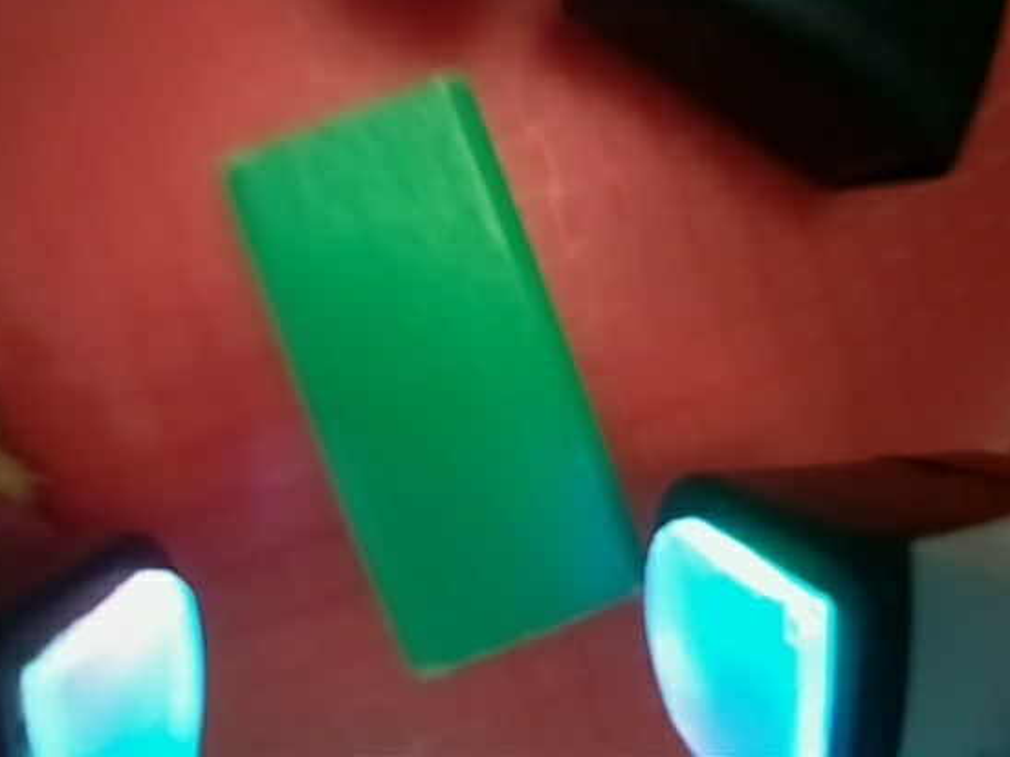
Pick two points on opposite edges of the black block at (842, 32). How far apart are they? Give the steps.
Physical size ≈ 4.6 cm
Endpoints: (598, 32), (999, 32)
Size in pixels = 999 - 598 = 401 px
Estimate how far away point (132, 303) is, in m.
0.08
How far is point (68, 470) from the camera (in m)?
0.08
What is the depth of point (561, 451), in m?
0.06
